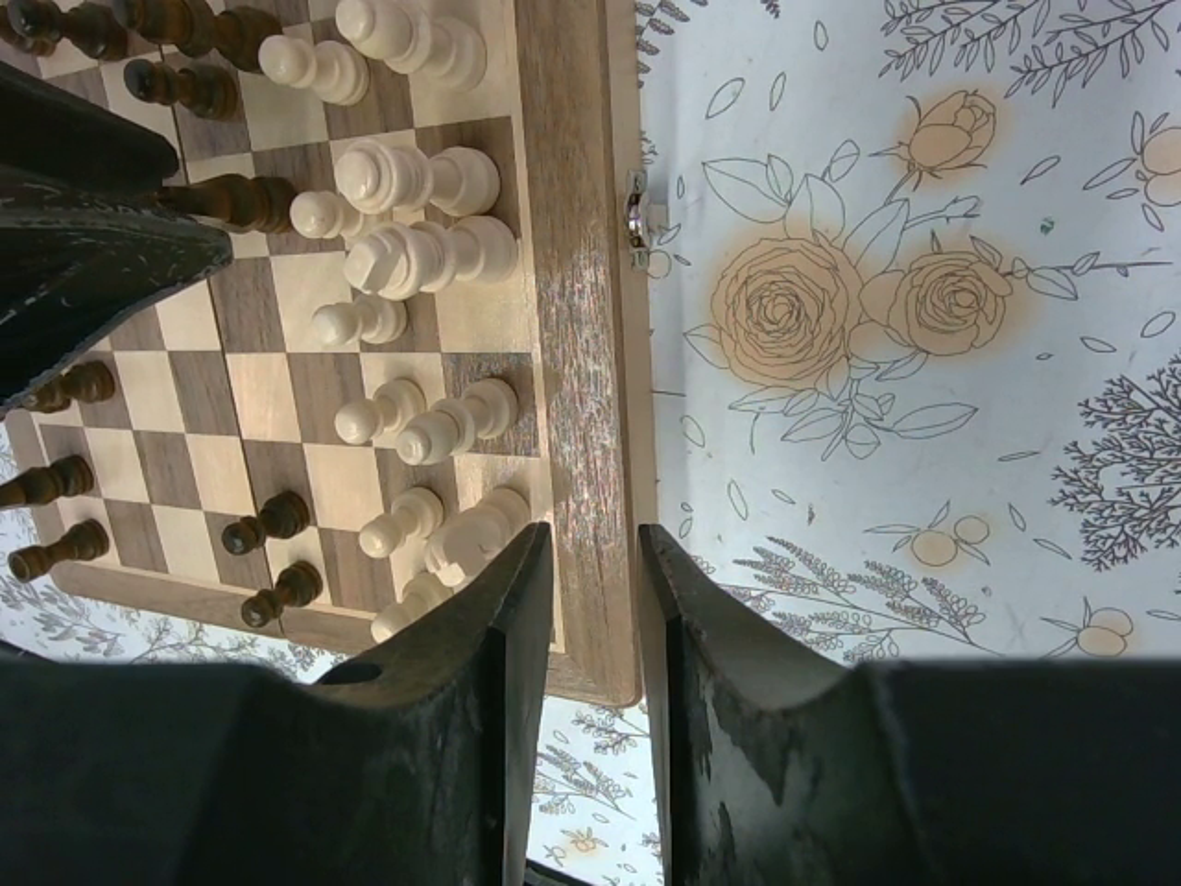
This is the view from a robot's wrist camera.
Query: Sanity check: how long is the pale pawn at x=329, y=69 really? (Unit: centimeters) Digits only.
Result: 3
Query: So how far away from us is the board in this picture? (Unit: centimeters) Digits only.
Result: 26
